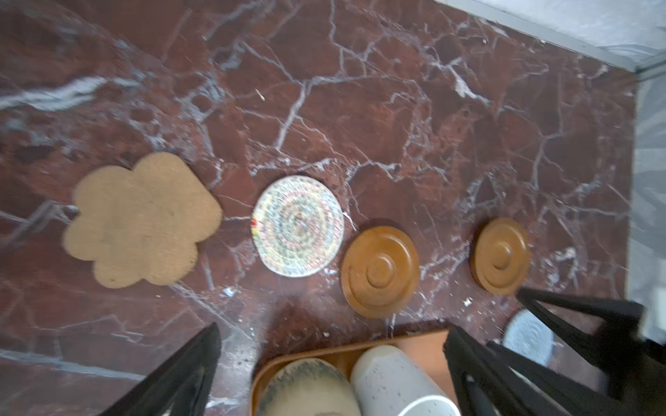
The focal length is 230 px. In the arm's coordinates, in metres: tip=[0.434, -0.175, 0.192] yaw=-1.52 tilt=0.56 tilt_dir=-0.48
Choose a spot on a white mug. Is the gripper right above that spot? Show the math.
White mug: pixel (394, 389)
Spot straight below the gripper: (282, 257)
Gap right in the picture ~ 0.097 m
Gap up in the picture ~ -0.112 m
Picture right, in the arm's axes = (cos(yaw), sin(yaw)) = (cos(-1.52), sin(-1.52)) = (0.051, -0.999)
Picture up, in the arm's axes = (-sin(yaw), cos(yaw)) = (0.999, 0.051)
Move = gap right * picture right + gap up * picture up = 0.097 * (0.051, -0.999) + (-0.112) * (0.999, 0.051) = (-0.107, -0.103) m
Target = tip + move = (0.434, -0.175) + (-0.107, -0.103) = (0.327, -0.278) m
Distance to move = sqrt((-0.107)**2 + (-0.103)**2) = 0.149 m
Lined up (within 0.02 m)? 0.149 >= 0.02, so no
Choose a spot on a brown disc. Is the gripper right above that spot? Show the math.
Brown disc: pixel (380, 263)
Spot straight below the gripper: (282, 257)
Gap right in the picture ~ 0.122 m
Gap up in the picture ~ -0.015 m
Picture right, in the arm's axes = (cos(yaw), sin(yaw)) = (cos(-1.52), sin(-1.52)) = (0.051, -0.999)
Picture up, in the arm's axes = (-sin(yaw), cos(yaw)) = (0.999, 0.051)
Move = gap right * picture right + gap up * picture up = 0.122 * (0.051, -0.999) + (-0.015) * (0.999, 0.051) = (-0.009, -0.123) m
Target = tip + move = (0.434, -0.175) + (-0.009, -0.123) = (0.425, -0.298) m
Distance to move = sqrt((-0.009)**2 + (-0.123)**2) = 0.123 m
Lined up (within 0.02 m)? 0.123 >= 0.02, so no
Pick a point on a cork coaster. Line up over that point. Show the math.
Cork coaster: pixel (149, 210)
Spot straight below the gripper: (282, 257)
Gap right in the picture ~ -0.126 m
Gap up in the picture ~ 0.050 m
Picture right, in the arm's axes = (cos(yaw), sin(yaw)) = (cos(-1.52), sin(-1.52)) = (0.051, -0.999)
Picture up, in the arm's axes = (-sin(yaw), cos(yaw)) = (0.999, 0.051)
Move = gap right * picture right + gap up * picture up = -0.126 * (0.051, -0.999) + 0.050 * (0.999, 0.051) = (0.044, 0.128) m
Target = tip + move = (0.434, -0.175) + (0.044, 0.128) = (0.478, -0.047) m
Distance to move = sqrt(0.044**2 + 0.128**2) = 0.135 m
Lined up to begin with (within 0.02 m)? 0.135 >= 0.02, so no
